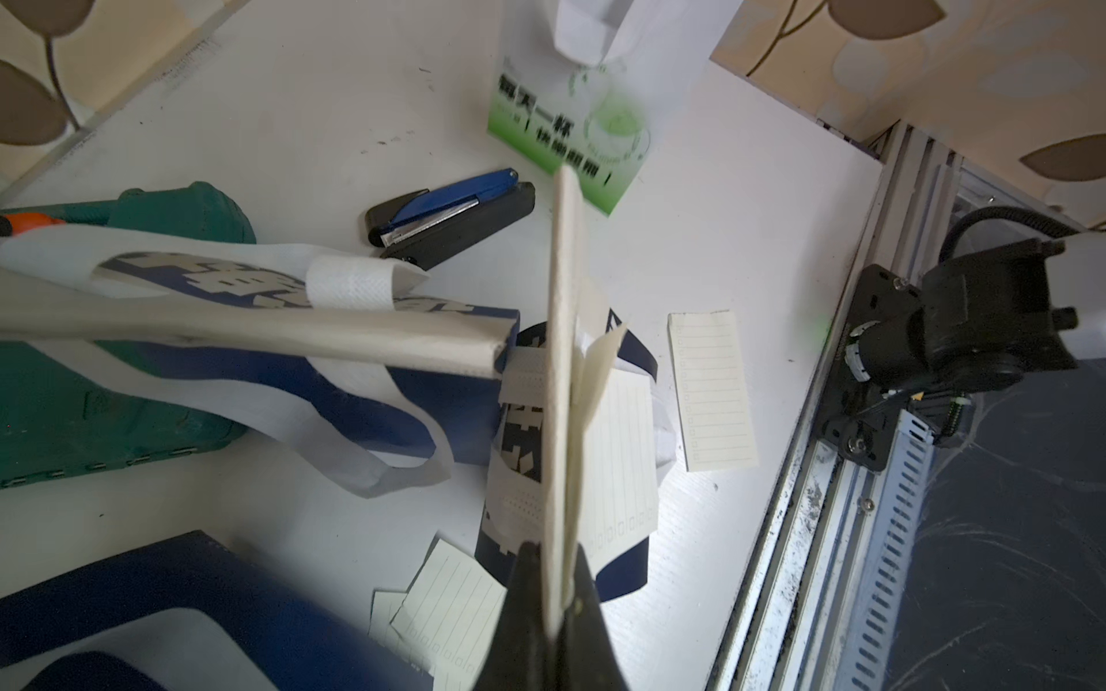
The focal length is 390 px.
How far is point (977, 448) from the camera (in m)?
0.38
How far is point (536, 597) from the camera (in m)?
0.07
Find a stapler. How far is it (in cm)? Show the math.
Pixel: (424, 226)
Opposite edges: (374, 245), (534, 192)
Size in the image = sqrt((534 - 374)^2 + (245 - 192)^2) = 169 px
True size: about 15.4 cm
Depth = focal length * true size / size in the image = 390 * 15.4 / 169 = 35.5 cm
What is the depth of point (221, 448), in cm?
29.8
